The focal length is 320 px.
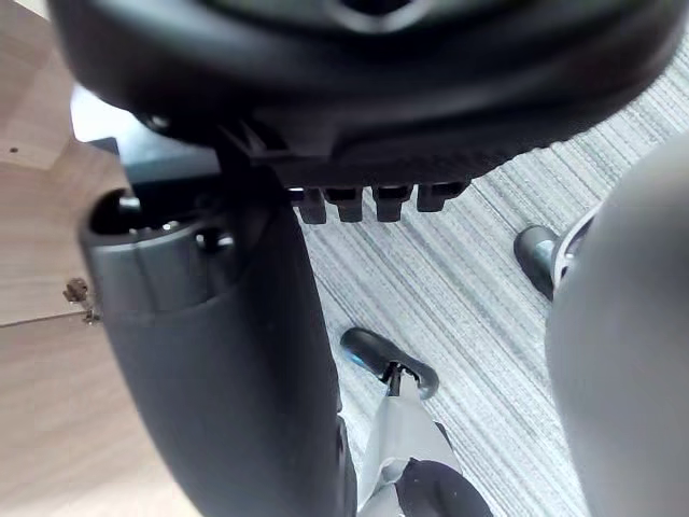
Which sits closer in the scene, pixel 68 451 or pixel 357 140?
pixel 357 140

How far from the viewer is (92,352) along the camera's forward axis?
20.47 inches

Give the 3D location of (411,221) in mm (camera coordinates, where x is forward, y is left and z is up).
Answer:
(568, -106, 76)

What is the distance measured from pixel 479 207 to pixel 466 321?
0.639 ft

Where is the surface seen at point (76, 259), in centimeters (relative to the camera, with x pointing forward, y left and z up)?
(58.5, 50.0, 1.0)

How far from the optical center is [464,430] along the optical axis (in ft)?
1.864

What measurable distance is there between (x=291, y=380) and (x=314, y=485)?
0.082ft

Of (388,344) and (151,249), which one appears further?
(388,344)

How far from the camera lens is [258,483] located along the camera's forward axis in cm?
5.7

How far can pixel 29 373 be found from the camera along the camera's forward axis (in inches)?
17.06

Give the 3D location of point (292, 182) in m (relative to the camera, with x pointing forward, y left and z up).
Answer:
(0.073, 0.013, 0.018)

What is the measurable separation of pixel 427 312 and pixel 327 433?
0.522 m

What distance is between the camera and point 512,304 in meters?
0.536

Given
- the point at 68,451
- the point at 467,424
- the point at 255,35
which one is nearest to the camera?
the point at 255,35

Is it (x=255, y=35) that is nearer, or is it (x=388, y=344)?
(x=255, y=35)

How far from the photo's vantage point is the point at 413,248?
1.870 ft

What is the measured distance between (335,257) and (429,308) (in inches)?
7.61

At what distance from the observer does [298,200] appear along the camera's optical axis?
4.33 inches

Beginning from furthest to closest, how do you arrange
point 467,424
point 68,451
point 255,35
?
point 467,424 > point 68,451 > point 255,35

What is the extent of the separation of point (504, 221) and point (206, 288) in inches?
22.05

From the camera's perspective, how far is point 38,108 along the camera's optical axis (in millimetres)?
529

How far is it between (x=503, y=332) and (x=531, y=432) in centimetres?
17.4

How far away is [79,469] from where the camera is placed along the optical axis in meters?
0.431
